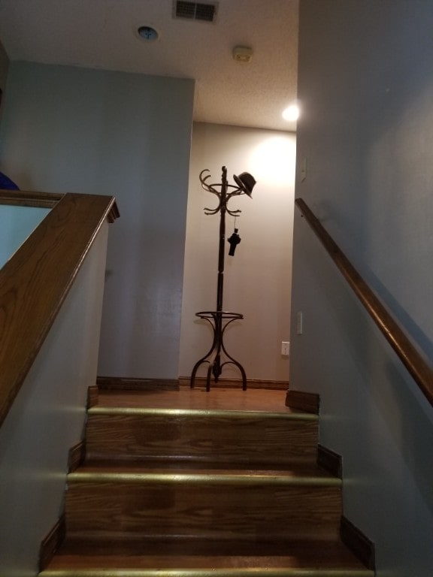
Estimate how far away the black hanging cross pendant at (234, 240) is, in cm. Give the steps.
Edge pixels: (236, 228), (230, 256)
Real size ≈ 21.7 cm
Apparent size = sqrt((236 - 230)^2 + (256 - 228)^2) = 29 px
Focal length ≈ 410 px
Depth = focal length * real size / apparent size = 410 * 21.7 / 29 = 306.8 cm
